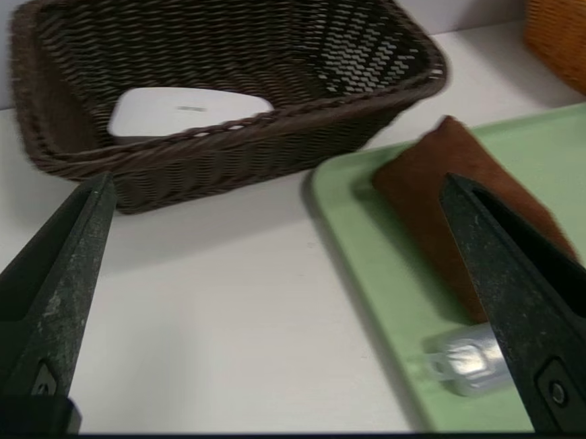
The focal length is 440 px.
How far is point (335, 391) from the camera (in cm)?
26.2
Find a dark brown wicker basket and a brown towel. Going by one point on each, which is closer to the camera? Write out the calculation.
Dark brown wicker basket: at (283, 30), depth: about 42.9 cm
Brown towel: at (447, 151), depth: about 29.9 cm
Compare the depths: 29.9 < 42.9
Answer: brown towel
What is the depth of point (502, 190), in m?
0.272
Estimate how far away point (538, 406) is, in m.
0.080
